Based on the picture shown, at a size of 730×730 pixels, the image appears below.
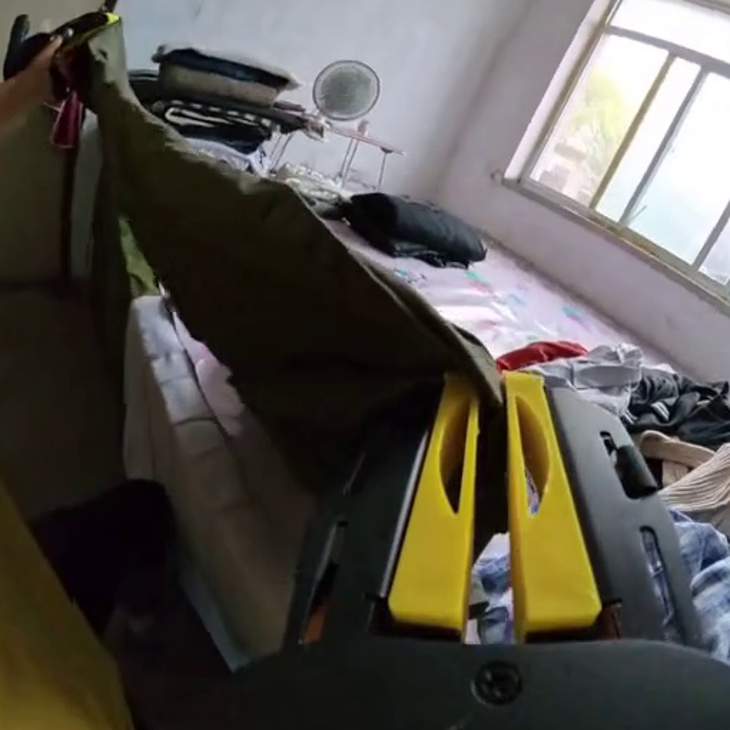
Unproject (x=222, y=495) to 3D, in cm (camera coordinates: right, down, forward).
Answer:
(-18.6, 16.0, 49.2)

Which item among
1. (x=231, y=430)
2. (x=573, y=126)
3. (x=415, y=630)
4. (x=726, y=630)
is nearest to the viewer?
(x=415, y=630)

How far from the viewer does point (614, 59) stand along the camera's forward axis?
6.315ft

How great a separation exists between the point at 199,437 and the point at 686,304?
2.371m

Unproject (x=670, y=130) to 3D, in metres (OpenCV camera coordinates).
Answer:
(1.794, -1.528, 1.756)

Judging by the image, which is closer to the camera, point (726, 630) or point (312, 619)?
point (312, 619)

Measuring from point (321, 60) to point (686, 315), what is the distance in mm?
2593

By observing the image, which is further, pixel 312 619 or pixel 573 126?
pixel 573 126

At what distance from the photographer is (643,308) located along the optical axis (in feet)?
6.344

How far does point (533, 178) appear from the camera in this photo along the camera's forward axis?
100.24 inches

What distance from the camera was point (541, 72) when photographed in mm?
2216

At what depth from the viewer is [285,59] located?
191.2cm

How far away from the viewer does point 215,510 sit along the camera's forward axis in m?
0.481

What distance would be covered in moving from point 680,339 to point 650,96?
5.424 feet

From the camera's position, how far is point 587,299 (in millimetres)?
2202

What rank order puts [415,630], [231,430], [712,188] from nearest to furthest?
[415,630] → [231,430] → [712,188]

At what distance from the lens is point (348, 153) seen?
89.46 inches

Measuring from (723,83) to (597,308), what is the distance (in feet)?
5.704

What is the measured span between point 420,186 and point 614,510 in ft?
10.580

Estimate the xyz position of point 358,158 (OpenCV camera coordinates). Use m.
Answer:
(-0.098, -1.283, 2.374)

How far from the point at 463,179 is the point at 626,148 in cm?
122.3

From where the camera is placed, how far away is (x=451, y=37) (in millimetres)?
2193

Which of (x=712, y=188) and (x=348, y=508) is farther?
(x=712, y=188)
